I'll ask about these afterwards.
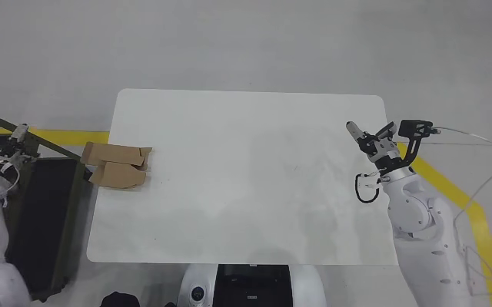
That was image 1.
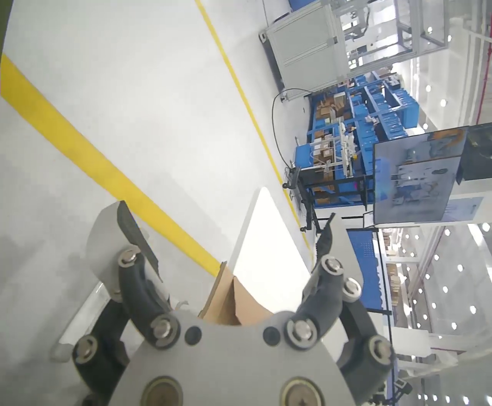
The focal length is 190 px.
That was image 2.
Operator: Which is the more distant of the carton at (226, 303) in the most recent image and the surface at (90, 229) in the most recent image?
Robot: The surface at (90, 229) in the most recent image.
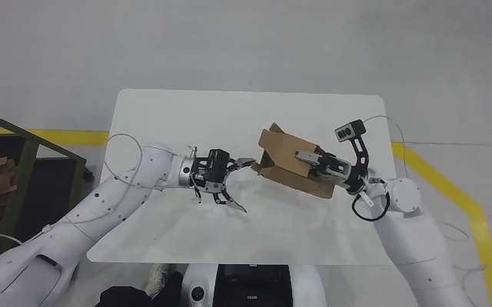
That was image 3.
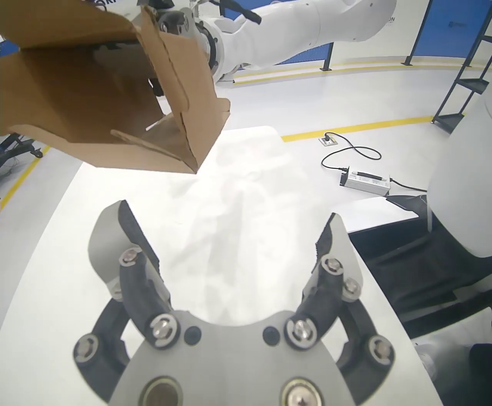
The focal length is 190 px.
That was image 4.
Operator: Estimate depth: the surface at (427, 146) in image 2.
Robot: Somewhere near 68.7in.
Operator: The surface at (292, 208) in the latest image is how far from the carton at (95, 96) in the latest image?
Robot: Somewhere around 13.5in.
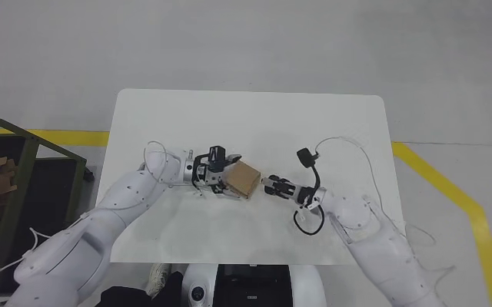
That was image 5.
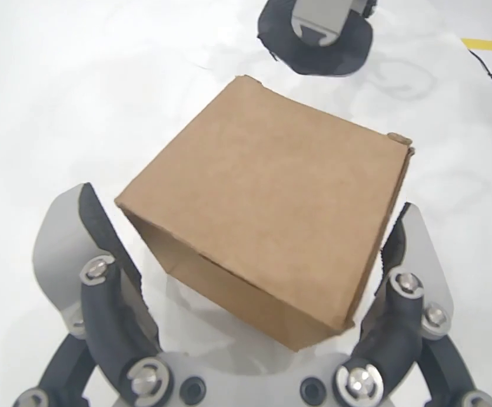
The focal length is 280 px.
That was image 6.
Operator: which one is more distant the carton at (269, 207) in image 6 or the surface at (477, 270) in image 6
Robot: The surface at (477, 270) in image 6, it's more distant.
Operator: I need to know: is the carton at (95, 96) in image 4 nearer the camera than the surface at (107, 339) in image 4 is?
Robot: no
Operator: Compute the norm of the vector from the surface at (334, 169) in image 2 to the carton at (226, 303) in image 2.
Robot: Close to 120.3in.
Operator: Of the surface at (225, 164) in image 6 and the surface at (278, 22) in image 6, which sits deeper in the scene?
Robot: The surface at (278, 22) in image 6 is further.
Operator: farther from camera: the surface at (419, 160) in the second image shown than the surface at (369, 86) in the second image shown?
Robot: no
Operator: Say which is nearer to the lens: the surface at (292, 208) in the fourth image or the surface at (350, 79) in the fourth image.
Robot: The surface at (292, 208) in the fourth image, I think.
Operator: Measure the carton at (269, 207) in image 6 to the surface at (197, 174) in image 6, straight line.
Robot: Around 1.1in, point to point.
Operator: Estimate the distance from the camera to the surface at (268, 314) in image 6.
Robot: The depth is 3.9in.
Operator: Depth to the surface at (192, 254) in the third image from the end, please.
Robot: I'd say 12.7in.
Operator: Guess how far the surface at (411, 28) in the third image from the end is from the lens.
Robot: Depth: 91.7in.
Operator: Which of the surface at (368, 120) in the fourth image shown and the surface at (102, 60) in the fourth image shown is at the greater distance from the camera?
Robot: The surface at (368, 120) in the fourth image shown is further.
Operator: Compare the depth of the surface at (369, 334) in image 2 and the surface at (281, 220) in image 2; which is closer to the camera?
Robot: The surface at (369, 334) in image 2.
